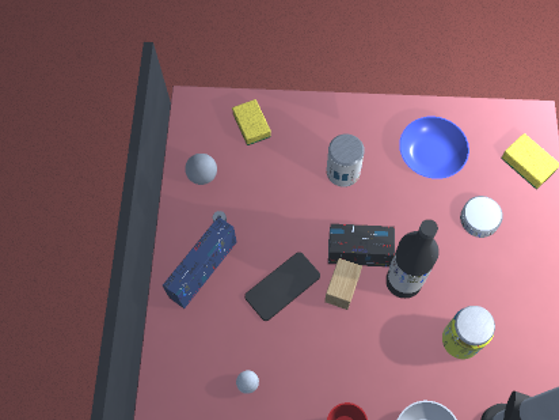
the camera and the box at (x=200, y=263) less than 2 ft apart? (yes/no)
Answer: No
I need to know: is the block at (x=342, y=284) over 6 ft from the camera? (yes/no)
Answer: No
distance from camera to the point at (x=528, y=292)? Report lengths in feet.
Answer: 4.8 ft
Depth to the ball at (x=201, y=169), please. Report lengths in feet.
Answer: 5.0 ft
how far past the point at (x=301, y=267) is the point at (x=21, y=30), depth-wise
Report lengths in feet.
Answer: 3.6 ft
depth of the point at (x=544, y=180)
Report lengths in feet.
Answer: 5.0 ft
